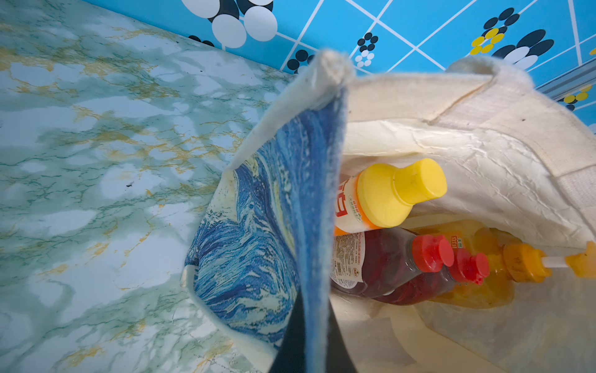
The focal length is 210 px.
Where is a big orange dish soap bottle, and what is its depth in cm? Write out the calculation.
Pixel: (377, 196)
Endpoints: (383, 163), (393, 226)
Span in pixels = sqrt((393 - 383)^2 + (226 - 163)^2) = 64 px
Physical span: about 5.2 cm
Depth = focal length * physical span / span in pixels = 210 * 5.2 / 64 = 17.1 cm
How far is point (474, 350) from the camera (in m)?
0.257
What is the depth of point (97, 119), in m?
0.258
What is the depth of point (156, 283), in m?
0.238
